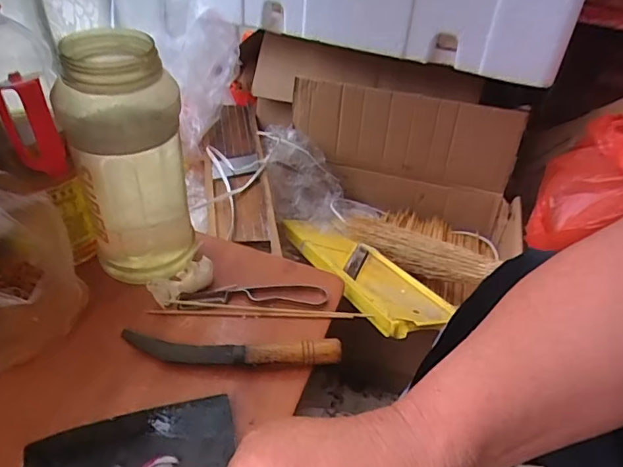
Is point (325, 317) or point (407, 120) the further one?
point (407, 120)

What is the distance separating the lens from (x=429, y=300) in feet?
1.973

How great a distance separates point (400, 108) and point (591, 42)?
0.615 metres

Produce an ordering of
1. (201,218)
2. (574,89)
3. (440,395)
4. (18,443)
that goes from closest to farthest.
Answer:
(440,395) < (18,443) < (201,218) < (574,89)

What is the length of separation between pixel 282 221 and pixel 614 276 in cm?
60.0

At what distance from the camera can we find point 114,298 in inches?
21.26

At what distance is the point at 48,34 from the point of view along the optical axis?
0.642 m

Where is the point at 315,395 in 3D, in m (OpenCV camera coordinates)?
(0.007, 0.265, 0.793)

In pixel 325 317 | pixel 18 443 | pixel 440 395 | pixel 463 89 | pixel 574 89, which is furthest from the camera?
pixel 574 89

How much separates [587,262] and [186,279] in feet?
1.317

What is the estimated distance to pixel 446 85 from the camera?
2.548ft

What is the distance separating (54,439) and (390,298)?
1.232 feet

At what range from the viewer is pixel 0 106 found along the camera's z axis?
17.28 inches

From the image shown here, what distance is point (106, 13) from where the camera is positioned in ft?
2.363

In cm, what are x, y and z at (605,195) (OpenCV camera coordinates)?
(35.1, -4.6, 58.1)

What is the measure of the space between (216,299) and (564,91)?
41.31 inches

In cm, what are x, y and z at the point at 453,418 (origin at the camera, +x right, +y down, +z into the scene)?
(6.4, 8.4, 22.1)

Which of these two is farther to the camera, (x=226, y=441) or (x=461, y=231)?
(x=461, y=231)

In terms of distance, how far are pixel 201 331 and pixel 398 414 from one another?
0.341 m

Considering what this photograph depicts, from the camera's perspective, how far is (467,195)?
0.849 m

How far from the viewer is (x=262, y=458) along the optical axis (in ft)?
0.695

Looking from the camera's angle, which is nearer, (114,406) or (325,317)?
(114,406)

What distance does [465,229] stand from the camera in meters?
0.881
